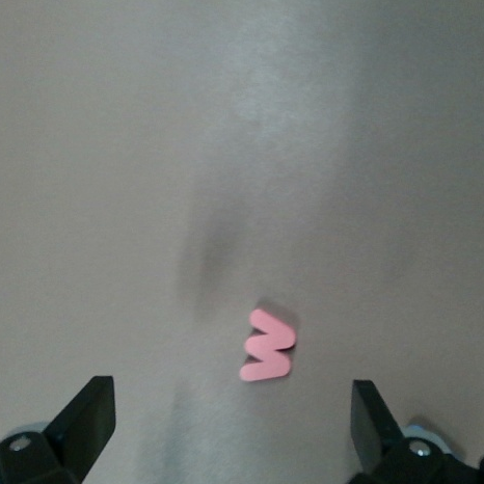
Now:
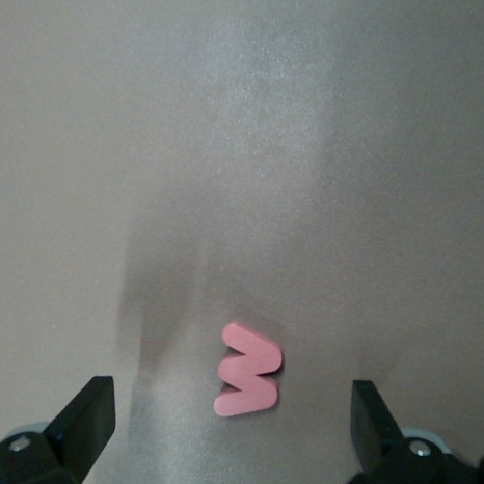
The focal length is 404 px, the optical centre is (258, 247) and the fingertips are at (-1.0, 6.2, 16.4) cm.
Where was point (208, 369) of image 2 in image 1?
[236, 344]
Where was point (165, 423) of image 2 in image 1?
[199, 385]
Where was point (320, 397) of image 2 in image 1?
[325, 370]
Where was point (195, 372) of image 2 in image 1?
[225, 346]
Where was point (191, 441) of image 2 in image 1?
[220, 401]
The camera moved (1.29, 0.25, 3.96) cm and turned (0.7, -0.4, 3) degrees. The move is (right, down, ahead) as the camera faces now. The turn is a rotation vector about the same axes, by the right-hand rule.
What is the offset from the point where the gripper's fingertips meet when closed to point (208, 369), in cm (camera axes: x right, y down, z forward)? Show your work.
In image 1: (236, 344)
Lens distortion: small
With the camera's turn undone = (236, 344) rotated by (-0.7, 0.4, -3) degrees = (244, 350)
Shift in x = 244 - 208 = 36 px
Pixels from centre = 244 - 258 = -14 px
Depth = (focal length × move right - pixels from centre × move ahead) / shift = (404 × 1.29 - (-14) × 3.96) / 36 = (521.16 - (-55.44)) / 36 = 576.6 / 36 = 16.0 cm
Right of the camera = (x - centre x) × depth / focal length = (208 - 258) × 16.0 / 404 = -2.0 cm
Down from the camera = (y - centre y) × depth / focal length = (369 - 247) × 16.0 / 404 = 4.8 cm
From the fingertips = (right, down, depth) - fingertips = (-2.0, 4.8, 16.0) - (-1.0, 6.2, 16.4) = (-1.0, -1.4, -0.4) cm
If I closed now, would that point be between the fingertips? maybe
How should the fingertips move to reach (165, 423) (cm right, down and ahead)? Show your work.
In image 1: (199, 385)
Lens distortion: small
With the camera's turn undone = (199, 385) rotated by (-0.7, 0.4, -3) degrees = (209, 393)
Shift in x = 209 - 165 = 44 px
Pixels from centre = 209 - 258 = -49 px
Depth = (focal length × move right - pixels from centre × move ahead) / shift = (404 × 1.29 - (-49) × 3.96) / 44 = (521.16 - (-194.04)) / 44 = 715.2 / 44 = 16.3 cm
Right of the camera = (x - centre x) × depth / focal length = (165 - 258) × 16.3 / 404 = -3.8 cm
Down from the camera = (y - centre y) × depth / focal length = (423 - 247) × 16.3 / 404 = 7.1 cm
From the fingertips = (right, down, depth) - fingertips = (-3.8, 7.1, 16.3) - (-1.0, 6.2, 16.4) = (-2.8, 0.9, -0.1) cm
If I closed now, would that point be between the fingertips? maybe
